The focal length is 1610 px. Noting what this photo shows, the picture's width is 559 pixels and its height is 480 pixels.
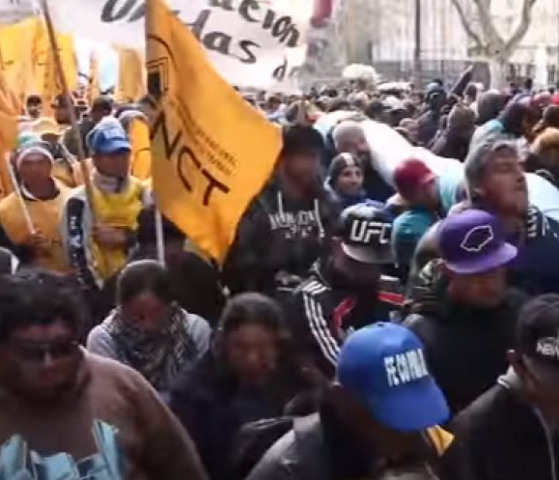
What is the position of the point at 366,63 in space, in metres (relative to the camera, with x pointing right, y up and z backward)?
(3.51, 7.14, -64.88)

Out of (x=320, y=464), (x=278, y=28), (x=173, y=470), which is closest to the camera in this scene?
(x=320, y=464)

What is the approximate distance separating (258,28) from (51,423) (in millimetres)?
4309

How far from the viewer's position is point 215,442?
478cm

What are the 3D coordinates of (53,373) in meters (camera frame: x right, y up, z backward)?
(-0.53, -0.31, -3.80)

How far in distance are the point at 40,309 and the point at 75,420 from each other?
0.28 m

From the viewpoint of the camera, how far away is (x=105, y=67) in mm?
23835

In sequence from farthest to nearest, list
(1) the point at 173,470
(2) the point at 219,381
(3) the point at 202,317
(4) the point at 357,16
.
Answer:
(4) the point at 357,16 → (3) the point at 202,317 → (2) the point at 219,381 → (1) the point at 173,470

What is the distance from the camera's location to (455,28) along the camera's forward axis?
71291 millimetres

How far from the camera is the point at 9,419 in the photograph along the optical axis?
3.81m

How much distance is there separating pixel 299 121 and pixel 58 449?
258 inches

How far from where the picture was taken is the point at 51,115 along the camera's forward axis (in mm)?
14360

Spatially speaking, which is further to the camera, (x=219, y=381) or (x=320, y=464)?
(x=219, y=381)

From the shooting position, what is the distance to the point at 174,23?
663cm

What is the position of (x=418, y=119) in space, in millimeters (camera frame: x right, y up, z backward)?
(1368, 1188, -15798)

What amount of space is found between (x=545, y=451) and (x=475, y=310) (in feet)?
2.52

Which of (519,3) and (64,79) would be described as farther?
(519,3)

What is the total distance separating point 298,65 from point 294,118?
4.73m

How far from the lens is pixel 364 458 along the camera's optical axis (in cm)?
331

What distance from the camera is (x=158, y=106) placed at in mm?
6556

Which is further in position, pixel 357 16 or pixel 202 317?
pixel 357 16

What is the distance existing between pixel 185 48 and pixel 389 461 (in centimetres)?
357

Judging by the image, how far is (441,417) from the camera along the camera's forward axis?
3417 mm
